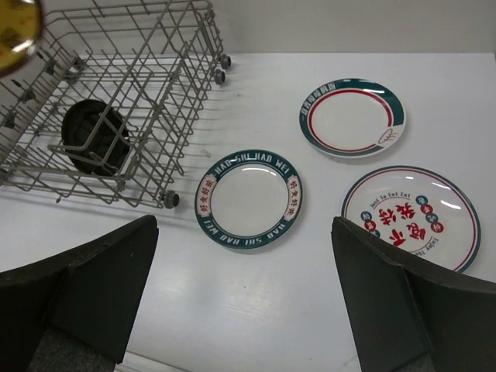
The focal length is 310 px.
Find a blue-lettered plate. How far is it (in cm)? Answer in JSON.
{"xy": [249, 198], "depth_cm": 56.4}
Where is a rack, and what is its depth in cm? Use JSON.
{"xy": [147, 58], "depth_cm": 80.3}
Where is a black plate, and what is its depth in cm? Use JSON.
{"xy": [81, 118], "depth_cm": 55.1}
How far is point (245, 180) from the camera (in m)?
0.582
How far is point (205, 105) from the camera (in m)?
0.708
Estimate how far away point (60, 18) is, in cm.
77.4
